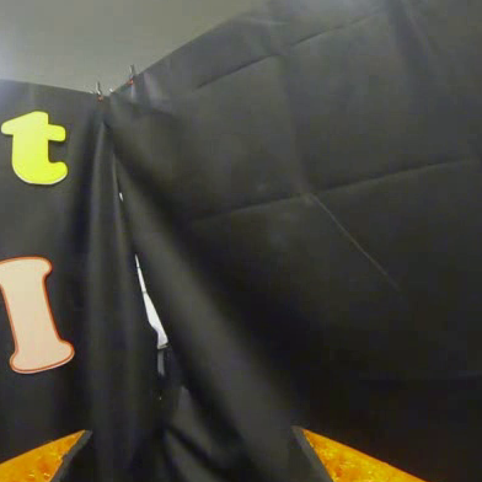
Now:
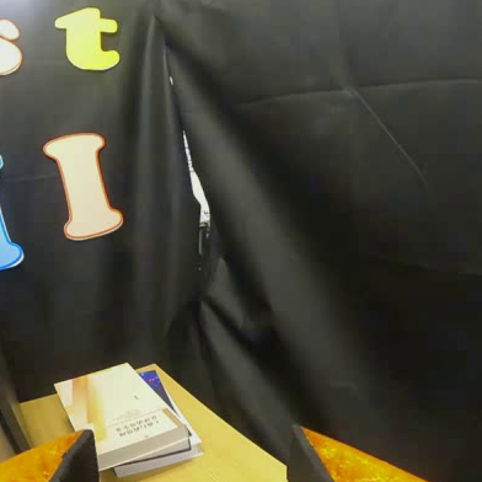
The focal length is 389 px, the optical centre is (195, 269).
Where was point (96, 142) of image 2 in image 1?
[42, 266]
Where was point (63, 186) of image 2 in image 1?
[7, 315]
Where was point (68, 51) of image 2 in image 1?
[14, 161]
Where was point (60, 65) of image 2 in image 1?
[6, 177]
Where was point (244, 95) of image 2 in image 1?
[194, 209]
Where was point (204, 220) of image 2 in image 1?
[162, 348]
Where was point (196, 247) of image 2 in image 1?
[155, 376]
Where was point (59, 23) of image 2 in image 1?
[6, 128]
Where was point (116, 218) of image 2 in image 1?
[66, 350]
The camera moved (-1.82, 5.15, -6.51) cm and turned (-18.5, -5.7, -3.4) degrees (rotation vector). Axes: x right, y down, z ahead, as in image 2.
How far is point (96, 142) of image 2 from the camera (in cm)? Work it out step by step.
Match in image 1: (42, 266)
Lens distortion: too large to triangulate
Depth ≈ 96.3 cm
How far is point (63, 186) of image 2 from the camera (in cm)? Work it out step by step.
Match in image 1: (7, 315)
Lens distortion: too large to triangulate
Depth ≈ 92.6 cm
